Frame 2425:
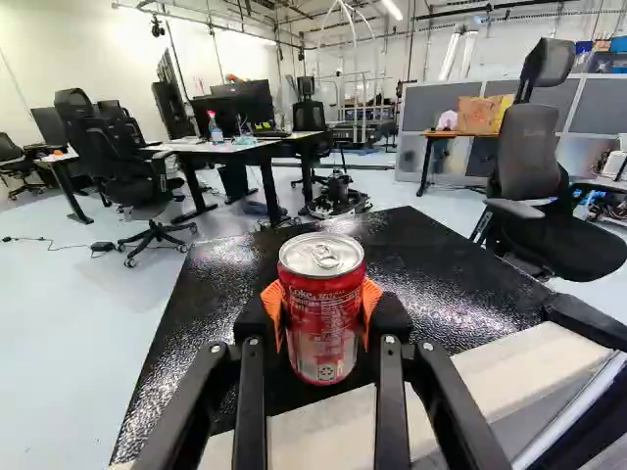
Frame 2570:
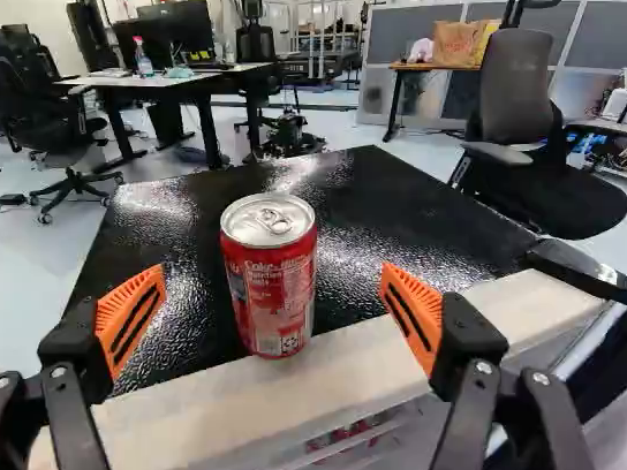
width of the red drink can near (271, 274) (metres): 0.052
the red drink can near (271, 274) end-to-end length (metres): 0.112
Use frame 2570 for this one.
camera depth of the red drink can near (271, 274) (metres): 0.148
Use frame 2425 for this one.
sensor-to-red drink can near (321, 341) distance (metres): 0.157
